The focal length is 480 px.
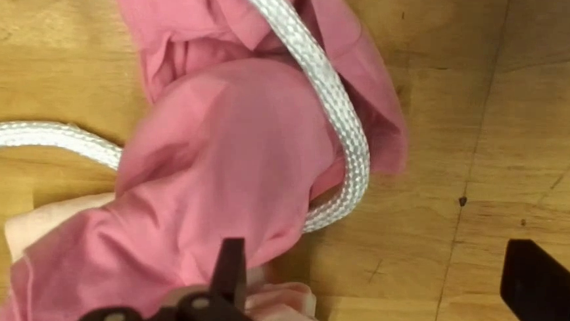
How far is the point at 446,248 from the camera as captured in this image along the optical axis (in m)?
0.302

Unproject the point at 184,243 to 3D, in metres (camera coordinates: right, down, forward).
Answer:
(-0.042, 0.035, 0.199)

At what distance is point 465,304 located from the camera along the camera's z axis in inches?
12.49

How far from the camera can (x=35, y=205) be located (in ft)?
0.963

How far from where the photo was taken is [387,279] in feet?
1.022

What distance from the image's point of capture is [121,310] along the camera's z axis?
107 mm

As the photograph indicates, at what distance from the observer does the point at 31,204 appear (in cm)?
29.3

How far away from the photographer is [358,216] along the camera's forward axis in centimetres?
29.5

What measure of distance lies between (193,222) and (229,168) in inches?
1.07

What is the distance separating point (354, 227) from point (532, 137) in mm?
114

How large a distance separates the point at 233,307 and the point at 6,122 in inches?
8.84

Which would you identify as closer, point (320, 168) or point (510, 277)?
point (510, 277)

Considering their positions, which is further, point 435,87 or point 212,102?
point 435,87

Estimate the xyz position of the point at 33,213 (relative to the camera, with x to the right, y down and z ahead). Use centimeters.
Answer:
(-14.1, 3.0, 27.0)

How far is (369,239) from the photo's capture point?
0.301 m

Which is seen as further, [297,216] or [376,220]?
[376,220]

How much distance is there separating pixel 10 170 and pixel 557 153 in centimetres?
31.8
